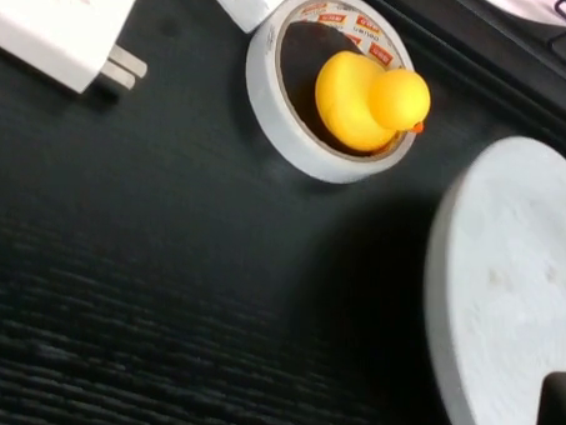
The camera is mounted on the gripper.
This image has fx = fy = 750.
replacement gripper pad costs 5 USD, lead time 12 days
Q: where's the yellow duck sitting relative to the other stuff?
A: inside the roll of tape
Q: From where this photo was taken, how far away is the plate at (524,289)? Roughly is fine.
A: 42 cm.
Q: how far pixel (421,178) from pixel (85,240)
Roughly is fine.
A: 19 cm.
Q: is pixel (452,46) more distant from the lens than pixel (8,244)
Reply YES or NO.
A: YES.
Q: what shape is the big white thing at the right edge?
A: round, like a flat disc
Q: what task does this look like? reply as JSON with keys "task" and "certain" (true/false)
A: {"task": "tabletop pick and place", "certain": false}
Q: For the log: distance between the plate at (524,289) and pixel (452,46)? Roughly is fine.
A: 15 cm.
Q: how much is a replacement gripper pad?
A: A replacement gripper pad costs 5 USD.
